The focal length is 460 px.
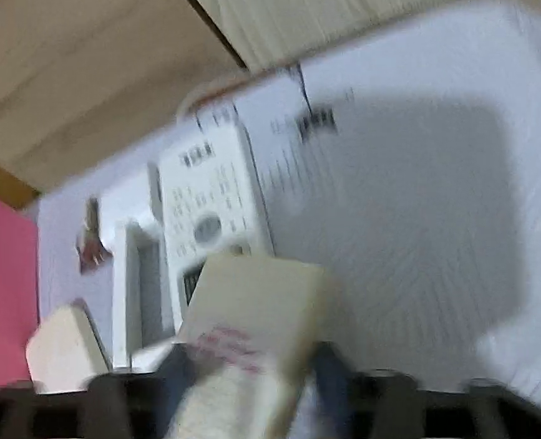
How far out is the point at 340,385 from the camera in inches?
3.89

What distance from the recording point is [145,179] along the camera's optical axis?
0.253 meters

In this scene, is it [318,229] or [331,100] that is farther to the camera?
[331,100]

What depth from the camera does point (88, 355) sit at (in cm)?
23.4

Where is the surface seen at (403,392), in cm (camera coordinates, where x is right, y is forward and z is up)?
(2.7, 8.5, -3.4)

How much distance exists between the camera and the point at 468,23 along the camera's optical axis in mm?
224

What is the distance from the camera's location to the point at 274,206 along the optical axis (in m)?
0.228

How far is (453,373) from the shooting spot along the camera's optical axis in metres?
0.158

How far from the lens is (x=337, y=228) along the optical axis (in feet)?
0.682

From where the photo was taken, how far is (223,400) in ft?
0.417

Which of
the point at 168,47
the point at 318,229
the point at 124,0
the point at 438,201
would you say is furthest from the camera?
the point at 168,47

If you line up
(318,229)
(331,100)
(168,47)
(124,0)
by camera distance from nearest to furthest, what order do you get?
(318,229)
(331,100)
(124,0)
(168,47)

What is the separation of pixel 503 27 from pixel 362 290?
162 mm

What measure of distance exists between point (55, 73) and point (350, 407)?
62.3cm

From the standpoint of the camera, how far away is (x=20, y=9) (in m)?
0.471

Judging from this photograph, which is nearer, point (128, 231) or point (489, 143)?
point (489, 143)

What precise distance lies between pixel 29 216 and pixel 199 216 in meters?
0.190

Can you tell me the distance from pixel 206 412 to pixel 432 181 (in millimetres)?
135

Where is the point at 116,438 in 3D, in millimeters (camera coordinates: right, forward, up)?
(-25, 67, -36)

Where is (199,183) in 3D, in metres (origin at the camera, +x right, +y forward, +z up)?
(-0.036, 0.238, 0.019)

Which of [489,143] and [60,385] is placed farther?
[60,385]

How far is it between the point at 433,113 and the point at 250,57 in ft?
1.357

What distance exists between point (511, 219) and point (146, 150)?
0.727 feet
